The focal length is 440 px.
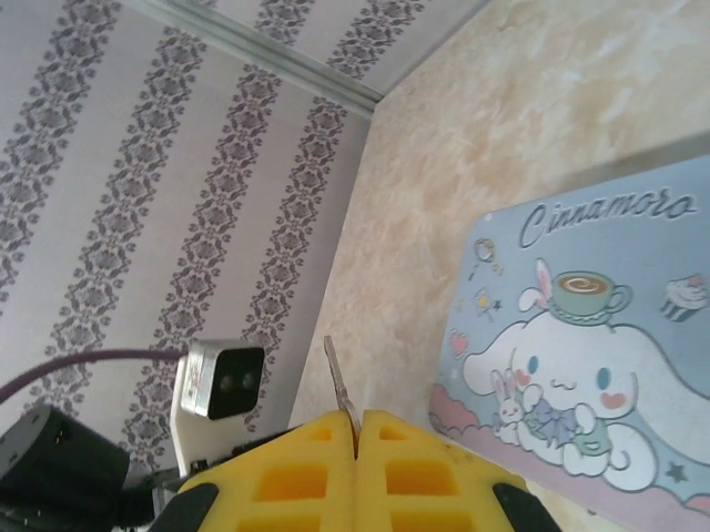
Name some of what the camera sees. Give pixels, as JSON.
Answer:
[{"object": "key", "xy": [338, 382]}]

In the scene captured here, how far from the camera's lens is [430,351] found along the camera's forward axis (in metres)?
0.400

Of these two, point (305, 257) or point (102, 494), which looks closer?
point (102, 494)

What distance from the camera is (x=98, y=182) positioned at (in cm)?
66.8

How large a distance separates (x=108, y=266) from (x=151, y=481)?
1.611 ft

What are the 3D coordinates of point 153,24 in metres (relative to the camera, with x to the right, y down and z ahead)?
(-0.329, -0.402, 0.705)

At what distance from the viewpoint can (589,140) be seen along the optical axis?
30.1 cm

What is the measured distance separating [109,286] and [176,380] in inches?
20.02

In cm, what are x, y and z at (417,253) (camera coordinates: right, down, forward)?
(6.9, -1.9, 48.1)

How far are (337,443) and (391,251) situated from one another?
476mm

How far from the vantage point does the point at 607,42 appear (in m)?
0.313

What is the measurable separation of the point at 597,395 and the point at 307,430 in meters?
0.128

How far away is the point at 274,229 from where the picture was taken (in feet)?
2.533

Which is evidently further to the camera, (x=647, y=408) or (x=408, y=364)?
(x=408, y=364)

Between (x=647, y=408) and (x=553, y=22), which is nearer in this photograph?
(x=647, y=408)

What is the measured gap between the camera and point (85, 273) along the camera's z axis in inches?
25.88

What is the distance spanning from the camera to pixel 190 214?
71.9cm

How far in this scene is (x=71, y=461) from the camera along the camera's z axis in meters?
0.240
